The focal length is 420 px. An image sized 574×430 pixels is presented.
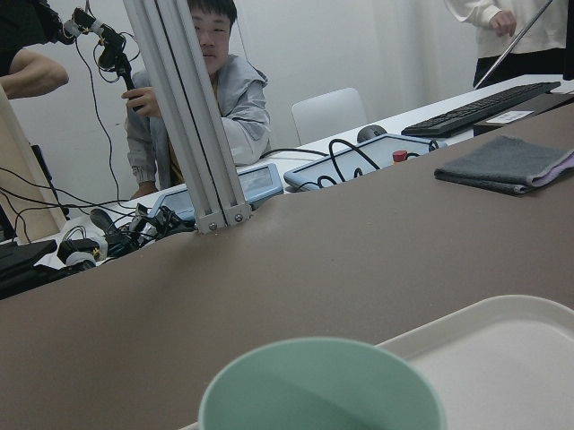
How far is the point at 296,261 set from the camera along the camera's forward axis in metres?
0.405

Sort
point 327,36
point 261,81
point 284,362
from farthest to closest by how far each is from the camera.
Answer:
point 327,36, point 261,81, point 284,362

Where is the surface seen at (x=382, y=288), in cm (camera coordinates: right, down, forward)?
(7.5, 5.7, 33.1)

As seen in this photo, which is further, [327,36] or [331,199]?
[327,36]

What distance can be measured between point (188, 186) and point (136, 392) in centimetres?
26.1

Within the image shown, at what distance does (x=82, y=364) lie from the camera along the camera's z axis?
1.086ft

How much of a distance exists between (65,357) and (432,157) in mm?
502

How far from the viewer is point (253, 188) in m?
0.905

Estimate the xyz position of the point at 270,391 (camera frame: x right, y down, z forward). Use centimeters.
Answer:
(-0.7, 7.6, 18.2)

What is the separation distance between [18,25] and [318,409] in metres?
1.061

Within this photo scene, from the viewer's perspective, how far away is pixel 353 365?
0.595 ft

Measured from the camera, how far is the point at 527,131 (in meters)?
0.597

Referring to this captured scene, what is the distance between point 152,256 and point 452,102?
3.751 feet

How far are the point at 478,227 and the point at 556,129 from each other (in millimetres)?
308

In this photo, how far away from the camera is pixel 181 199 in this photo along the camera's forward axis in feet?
3.172

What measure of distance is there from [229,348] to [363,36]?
249.5 cm

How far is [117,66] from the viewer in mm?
1090

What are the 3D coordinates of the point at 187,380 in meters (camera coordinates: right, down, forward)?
(-0.068, 0.112, 0.286)

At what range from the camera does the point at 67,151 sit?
7.278ft

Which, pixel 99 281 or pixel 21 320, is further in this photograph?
pixel 99 281

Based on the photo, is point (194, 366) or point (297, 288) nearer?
point (194, 366)

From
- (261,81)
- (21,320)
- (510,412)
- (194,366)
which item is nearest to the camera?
(510,412)

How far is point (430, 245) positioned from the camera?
0.376 metres
